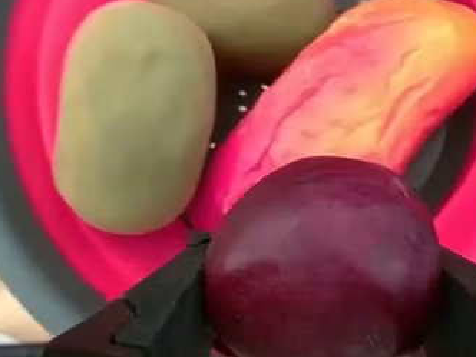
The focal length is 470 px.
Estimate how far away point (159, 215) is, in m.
0.136
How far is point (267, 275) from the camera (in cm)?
8.0
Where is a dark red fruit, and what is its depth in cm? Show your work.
Position in the image: (321, 267)
Edges: (210, 249), (432, 304)
Apparent size = √((432 - 210)² + (304 - 249)²) = 229 px
Actual size ≈ 4.2 cm
Distance = focal length × actual size / apparent size = 470 × 4.2 / 229 = 8.6 cm
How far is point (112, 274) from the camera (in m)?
0.137
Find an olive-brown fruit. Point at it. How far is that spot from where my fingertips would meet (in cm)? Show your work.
Where the fingertips would meet: pixel (313, 254), depth ≈ 11.0 cm
Olive-brown fruit: pixel (138, 91), depth ≈ 12.5 cm
Ahead = object depth - fingertip depth = 12.5 - 11.0 = 1.5 cm
Right of the fingertips ≈ -4.6 cm
Down from the fingertips ≈ -4.1 cm
Total distance = √(ahead² + right² + down²) = √(1.5² + (-4.6)² + (-4.1)²) = 6.3 cm
